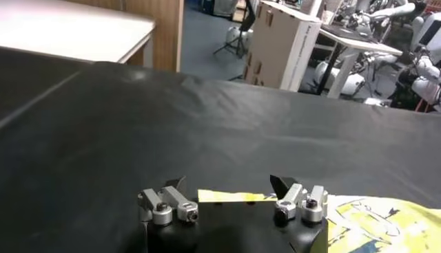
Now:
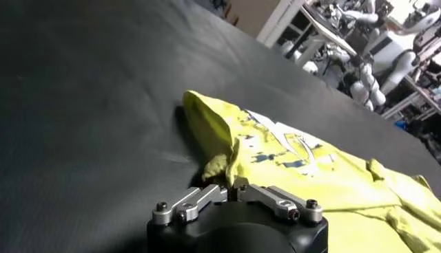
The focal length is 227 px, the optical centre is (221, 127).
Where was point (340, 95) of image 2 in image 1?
[394, 114]
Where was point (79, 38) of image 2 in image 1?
[92, 163]
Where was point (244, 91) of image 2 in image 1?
[271, 156]
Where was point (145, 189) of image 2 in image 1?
out of view
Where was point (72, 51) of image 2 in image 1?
[85, 180]
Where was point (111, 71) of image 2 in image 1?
[122, 188]
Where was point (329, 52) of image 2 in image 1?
[369, 59]
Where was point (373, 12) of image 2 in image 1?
[407, 2]
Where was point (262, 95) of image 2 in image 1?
[293, 153]
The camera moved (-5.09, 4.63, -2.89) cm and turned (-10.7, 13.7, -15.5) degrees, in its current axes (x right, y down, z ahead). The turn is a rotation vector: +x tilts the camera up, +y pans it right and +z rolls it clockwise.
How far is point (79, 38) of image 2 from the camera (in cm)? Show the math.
Match in image 1: (92, 163)
Lens distortion: small
Corrected for the turn = (92, 163) rotated by (10.7, -13.7, 15.5) degrees = (7, 72)
Disparity in x = 7 − 79 = -72 px
Pixels from centre = 7 − 221 = -214 px
Depth = (focal length × move right − pixels from centre × move ahead) / disparity = (227 × (-5.09) − (-214) × (-2.89)) / (-72) = (-1155.43 − 618.46) / (-72) = -1773.89 / (-72) = 24.6 cm
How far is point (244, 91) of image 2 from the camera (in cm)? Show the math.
Match in image 1: (271, 156)
Lens distortion: small
Corrected for the turn = (271, 156) rotated by (10.7, -13.7, 15.5) degrees = (213, 118)
Disparity in x = 213 − 244 = -31 px
Pixels from centre = 213 − 221 = -8 px
Depth = (focal length × move right − pixels from centre × move ahead) / disparity = (227 × (-5.09) − (-8) × (-2.89)) / (-31) = (-1155.43 − 23.12) / (-31) = -1178.55 / (-31) = 38.0 cm
